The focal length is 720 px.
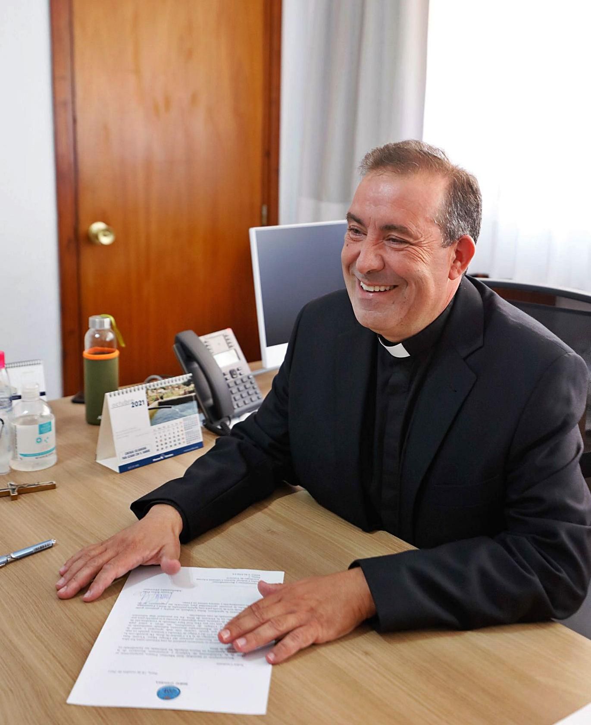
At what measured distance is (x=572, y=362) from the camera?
1.19 m

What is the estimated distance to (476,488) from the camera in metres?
1.20

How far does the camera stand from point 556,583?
1037 mm

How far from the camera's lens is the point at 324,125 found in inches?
113

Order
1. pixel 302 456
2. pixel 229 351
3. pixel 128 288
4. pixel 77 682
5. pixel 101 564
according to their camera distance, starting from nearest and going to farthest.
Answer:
pixel 77 682, pixel 101 564, pixel 302 456, pixel 229 351, pixel 128 288

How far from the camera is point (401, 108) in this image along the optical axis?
251 centimetres

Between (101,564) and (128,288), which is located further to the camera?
(128,288)

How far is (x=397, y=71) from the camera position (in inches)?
98.0

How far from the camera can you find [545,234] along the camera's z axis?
7.20 feet

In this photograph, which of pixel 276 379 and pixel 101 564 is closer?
pixel 101 564

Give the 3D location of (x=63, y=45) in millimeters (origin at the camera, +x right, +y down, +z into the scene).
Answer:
(-768, -1046, 2365)

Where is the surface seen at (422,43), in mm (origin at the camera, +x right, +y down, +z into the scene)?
(434, -1090, 2451)

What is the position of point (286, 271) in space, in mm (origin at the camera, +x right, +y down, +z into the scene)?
(-27, -266, 2102)

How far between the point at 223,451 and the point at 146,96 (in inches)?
67.9

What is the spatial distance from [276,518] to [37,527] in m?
0.42

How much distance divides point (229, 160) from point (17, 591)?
2203mm

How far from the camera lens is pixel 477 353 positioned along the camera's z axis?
1243 millimetres

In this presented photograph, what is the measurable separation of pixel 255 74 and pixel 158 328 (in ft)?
3.64

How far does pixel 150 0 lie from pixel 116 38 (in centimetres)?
20

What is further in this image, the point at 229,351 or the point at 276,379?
the point at 229,351

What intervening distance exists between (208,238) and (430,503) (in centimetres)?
193

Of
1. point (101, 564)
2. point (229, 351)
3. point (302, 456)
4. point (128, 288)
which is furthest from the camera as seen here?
point (128, 288)

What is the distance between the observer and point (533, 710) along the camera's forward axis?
846 millimetres
